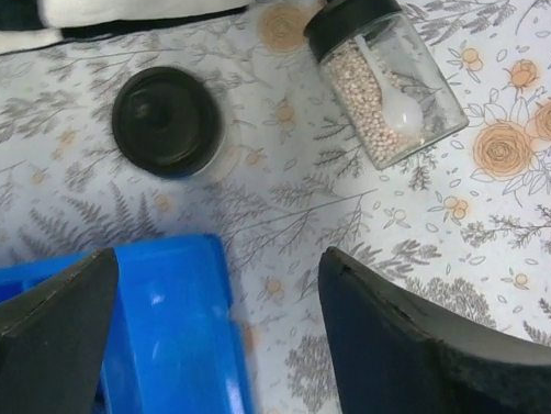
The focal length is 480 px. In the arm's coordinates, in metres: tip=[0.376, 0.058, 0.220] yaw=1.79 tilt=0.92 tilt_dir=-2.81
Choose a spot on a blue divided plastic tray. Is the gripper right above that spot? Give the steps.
Blue divided plastic tray: pixel (173, 369)
Going straight down, the gripper lands at: (262, 234)
Error right in the picture ~ -0.067 m
Error up in the picture ~ -0.103 m
Picture right, in the arm's axes = (cos(yaw), sin(yaw)) = (cos(1.79), sin(1.79)) = (-0.217, 0.976)
Picture up, in the arm's axes = (-sin(yaw), cos(yaw)) = (-0.976, -0.217)
Move = error right * picture right + error up * picture up = -0.067 * (-0.217, 0.976) + (-0.103) * (-0.976, -0.217) = (0.115, -0.043) m
Goal = tip + move = (0.376, 0.058) + (0.115, -0.043) = (0.491, 0.015) m
Distance to move = sqrt(0.115**2 + (-0.043)**2) = 0.123 m
Lined up (within 0.02 m)? 0.123 >= 0.02, so no
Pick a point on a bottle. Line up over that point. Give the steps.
Bottle: pixel (173, 129)
Going straight down, the gripper lands at: (262, 234)
Error right in the picture ~ -0.040 m
Error up in the picture ~ 0.061 m
Picture right, in the arm's axes = (cos(yaw), sin(yaw)) = (cos(1.79), sin(1.79)) = (-0.217, 0.976)
Picture up, in the arm's axes = (-sin(yaw), cos(yaw)) = (-0.976, -0.217)
Move = error right * picture right + error up * picture up = -0.040 * (-0.217, 0.976) + 0.061 * (-0.976, -0.217) = (-0.051, -0.052) m
Goal = tip + move = (0.376, 0.058) + (-0.051, -0.052) = (0.325, 0.006) m
Distance to move = sqrt((-0.051)**2 + (-0.052)**2) = 0.073 m
Lined up already (within 0.02 m)? 0.073 >= 0.02, so no
